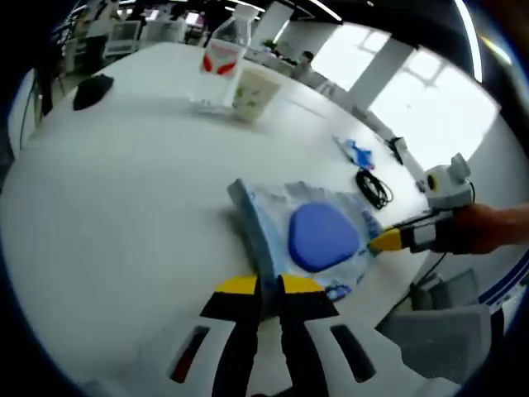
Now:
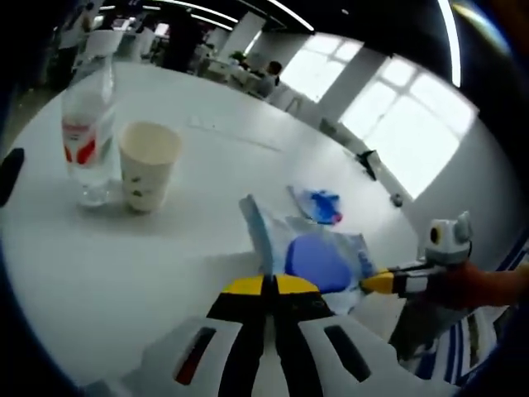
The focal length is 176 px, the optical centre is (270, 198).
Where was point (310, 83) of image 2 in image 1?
[341, 72]
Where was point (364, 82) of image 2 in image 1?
[392, 72]
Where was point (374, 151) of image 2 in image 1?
[402, 138]
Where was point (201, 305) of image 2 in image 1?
[293, 176]
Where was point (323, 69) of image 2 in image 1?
[353, 59]
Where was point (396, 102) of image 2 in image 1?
[422, 93]
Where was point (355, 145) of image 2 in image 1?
[384, 132]
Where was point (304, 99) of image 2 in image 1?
[336, 87]
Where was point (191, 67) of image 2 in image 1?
hidden
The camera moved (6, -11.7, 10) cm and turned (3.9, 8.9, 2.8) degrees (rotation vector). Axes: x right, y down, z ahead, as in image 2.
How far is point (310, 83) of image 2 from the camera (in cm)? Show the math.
In image 1: (341, 72)
Lens distortion: too large to triangulate
Depth by eye ≈ 310.9 cm
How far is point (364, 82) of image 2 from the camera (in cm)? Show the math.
In image 1: (392, 72)
Lens distortion: too large to triangulate
Depth by eye ≈ 217.4 cm
